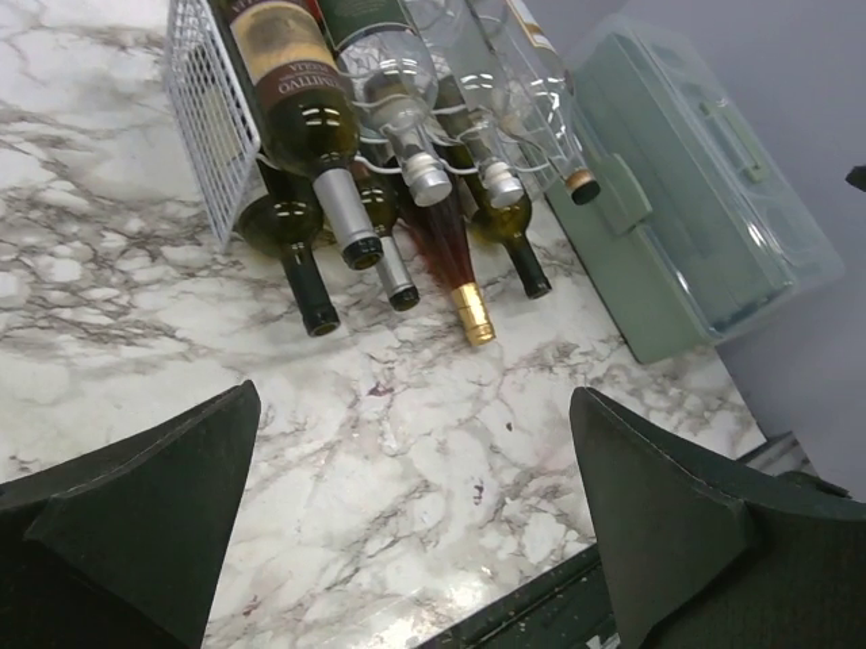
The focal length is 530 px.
After rotating the frame by 180°, which direction from the gold cap at (467, 298), left or right, would you look to find the black-necked bottle at (305, 118)?
=> Right.
Which side of the photo, bottom or top, should a crop start from so that the black-necked bottle at (305, 118) disappears before the gold cap at (467, 298)?
=> Top.
Sweeping your eyes across this photo in one direction, from which side, left or right, should you start so that the black-necked bottle at (305, 118) is seen before the gold cap at (467, 298)?
=> Left.
If the camera's view of one object were obstructed by the other after lining them up, which would be getting obstructed, the gold cap at (467, 298) or the black-necked bottle at (305, 118)?
=> The gold cap.
